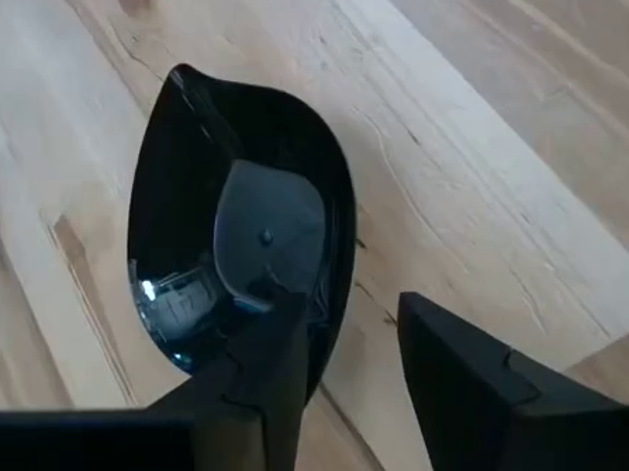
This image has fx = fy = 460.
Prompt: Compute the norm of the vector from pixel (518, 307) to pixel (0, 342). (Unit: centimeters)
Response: 27

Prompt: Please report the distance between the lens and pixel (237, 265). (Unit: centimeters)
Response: 13

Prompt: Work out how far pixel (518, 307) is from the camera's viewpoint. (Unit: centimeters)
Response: 11

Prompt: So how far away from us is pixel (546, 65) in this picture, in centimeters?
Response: 11

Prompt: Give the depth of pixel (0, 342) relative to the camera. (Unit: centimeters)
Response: 25

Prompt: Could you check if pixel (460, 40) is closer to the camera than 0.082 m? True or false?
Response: false

